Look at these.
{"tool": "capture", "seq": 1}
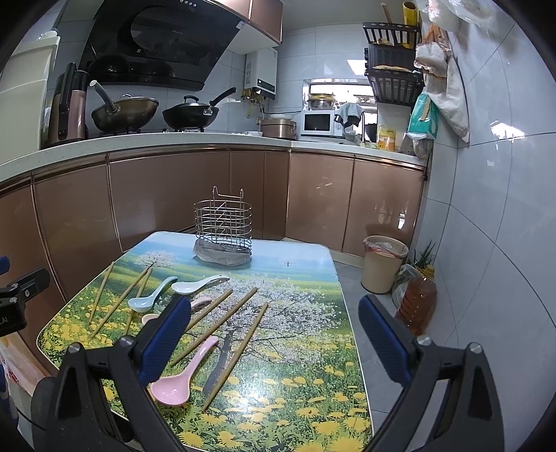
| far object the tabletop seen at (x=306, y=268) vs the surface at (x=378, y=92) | The surface at (x=378, y=92) |
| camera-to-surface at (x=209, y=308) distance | 14in |
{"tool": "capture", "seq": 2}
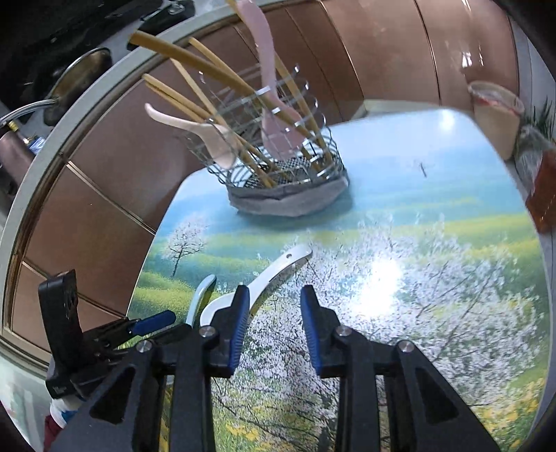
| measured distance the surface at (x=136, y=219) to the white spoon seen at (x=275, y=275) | 15in |
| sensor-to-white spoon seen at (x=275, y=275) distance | 8in |
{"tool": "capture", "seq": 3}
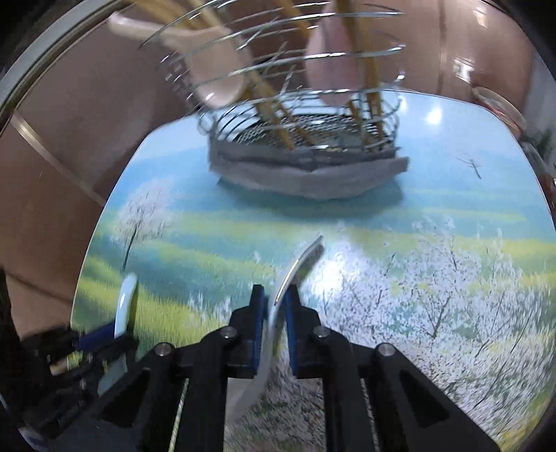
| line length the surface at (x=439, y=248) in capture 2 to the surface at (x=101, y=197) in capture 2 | 22in |
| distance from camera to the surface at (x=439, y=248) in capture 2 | 6in |
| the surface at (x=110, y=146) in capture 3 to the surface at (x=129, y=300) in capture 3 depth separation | 4in |
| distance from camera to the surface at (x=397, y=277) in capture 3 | 6in |
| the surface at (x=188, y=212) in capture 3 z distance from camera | 8in |
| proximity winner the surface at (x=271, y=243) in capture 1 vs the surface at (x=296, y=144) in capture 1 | The surface at (x=271, y=243) in capture 1 |
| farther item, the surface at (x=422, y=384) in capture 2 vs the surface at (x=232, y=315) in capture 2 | The surface at (x=232, y=315) in capture 2 |
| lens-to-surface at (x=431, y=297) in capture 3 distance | 6in |
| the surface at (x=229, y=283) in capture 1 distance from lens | 17in |
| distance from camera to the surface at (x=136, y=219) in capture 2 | 16in |
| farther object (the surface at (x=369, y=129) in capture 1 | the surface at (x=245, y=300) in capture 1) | The surface at (x=369, y=129) in capture 1 |
